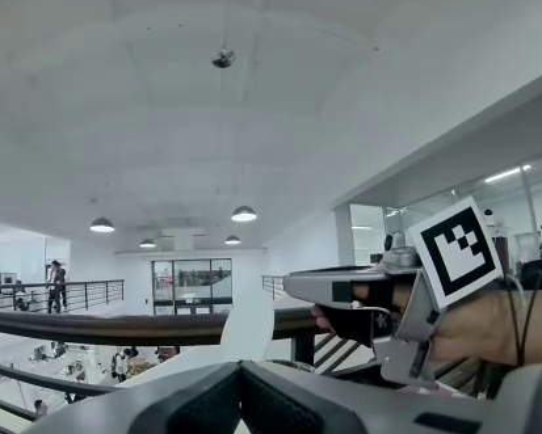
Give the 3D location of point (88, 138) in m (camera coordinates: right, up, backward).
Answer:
(-2.994, 1.558, -2.547)

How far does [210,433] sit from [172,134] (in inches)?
150.55

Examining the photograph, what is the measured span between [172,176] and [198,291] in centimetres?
359.3

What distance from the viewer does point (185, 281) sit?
553.3 cm

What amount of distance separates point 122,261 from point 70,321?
6404 millimetres

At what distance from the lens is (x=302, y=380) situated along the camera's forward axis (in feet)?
0.225

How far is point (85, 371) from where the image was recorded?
8.538 ft

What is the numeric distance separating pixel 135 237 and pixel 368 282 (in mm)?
6806

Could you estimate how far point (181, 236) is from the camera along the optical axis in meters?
5.758

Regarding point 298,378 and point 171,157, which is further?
point 171,157

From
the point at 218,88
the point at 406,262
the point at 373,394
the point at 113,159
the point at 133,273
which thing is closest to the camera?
the point at 373,394

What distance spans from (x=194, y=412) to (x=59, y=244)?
6.215 metres

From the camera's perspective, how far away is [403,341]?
14.0 centimetres

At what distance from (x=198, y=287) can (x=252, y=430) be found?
6.298m

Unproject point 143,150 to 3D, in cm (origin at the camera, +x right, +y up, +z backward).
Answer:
(-227.9, 135.6, -323.6)

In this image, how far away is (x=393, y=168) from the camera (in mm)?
2148

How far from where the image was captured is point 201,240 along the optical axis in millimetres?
6098

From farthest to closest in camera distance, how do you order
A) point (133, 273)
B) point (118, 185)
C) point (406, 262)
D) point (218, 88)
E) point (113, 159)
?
point (133, 273) → point (118, 185) → point (113, 159) → point (218, 88) → point (406, 262)

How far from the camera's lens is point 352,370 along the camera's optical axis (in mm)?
511

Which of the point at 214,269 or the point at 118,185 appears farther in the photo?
the point at 214,269

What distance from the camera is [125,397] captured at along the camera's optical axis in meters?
0.039

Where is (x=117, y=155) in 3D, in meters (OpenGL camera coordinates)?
(-2.805, 1.324, -3.104)

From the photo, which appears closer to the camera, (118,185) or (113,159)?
(113,159)
